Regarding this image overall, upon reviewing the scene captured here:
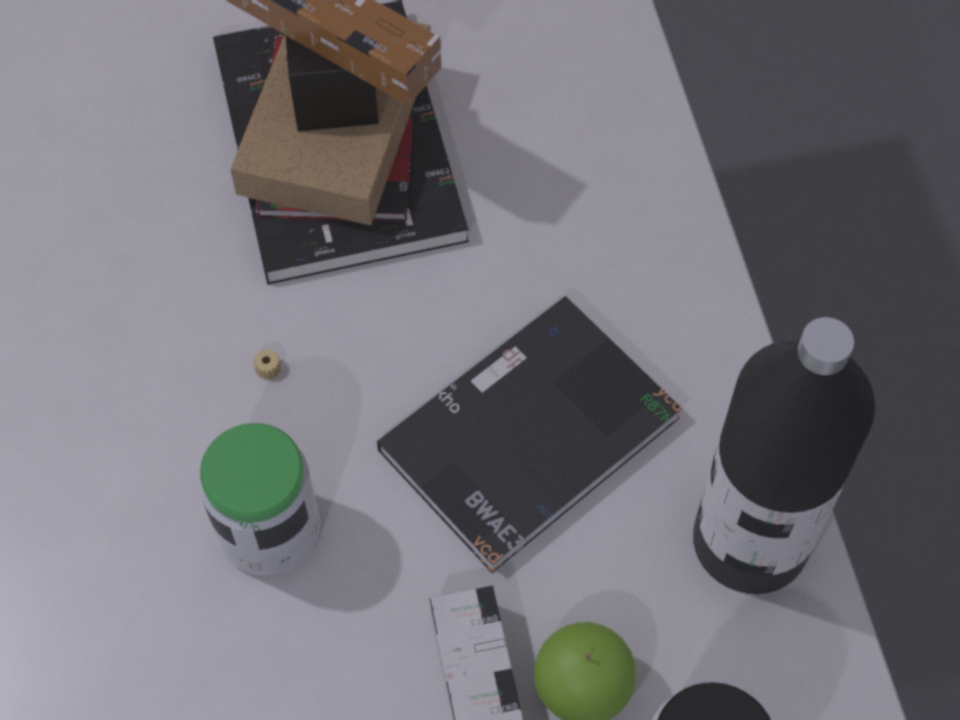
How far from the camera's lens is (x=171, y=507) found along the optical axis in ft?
4.131

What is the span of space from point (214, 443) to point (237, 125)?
1.157ft

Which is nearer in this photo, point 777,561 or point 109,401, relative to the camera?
point 777,561

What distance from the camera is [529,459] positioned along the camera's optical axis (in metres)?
1.258

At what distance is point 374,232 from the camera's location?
135.2cm

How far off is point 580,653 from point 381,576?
17.6 cm

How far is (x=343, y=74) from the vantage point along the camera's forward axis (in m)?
1.280

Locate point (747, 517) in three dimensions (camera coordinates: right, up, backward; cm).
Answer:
(18.0, -10.6, -111.6)

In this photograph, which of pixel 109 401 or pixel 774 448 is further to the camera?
pixel 109 401

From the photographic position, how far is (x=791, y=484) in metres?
1.050

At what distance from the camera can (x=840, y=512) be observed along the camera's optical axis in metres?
2.060

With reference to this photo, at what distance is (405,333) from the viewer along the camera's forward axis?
133.0 cm

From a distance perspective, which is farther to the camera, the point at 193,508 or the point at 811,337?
the point at 193,508

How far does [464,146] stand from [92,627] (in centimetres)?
50.6

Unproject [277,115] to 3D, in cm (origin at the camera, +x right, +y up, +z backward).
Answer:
(-16.4, 19.8, -134.6)

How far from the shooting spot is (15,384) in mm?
1308

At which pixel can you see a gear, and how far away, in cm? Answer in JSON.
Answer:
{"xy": [267, 364], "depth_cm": 130.1}

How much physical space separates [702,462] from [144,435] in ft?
1.415

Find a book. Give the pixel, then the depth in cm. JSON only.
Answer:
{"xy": [528, 432], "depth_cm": 126.9}
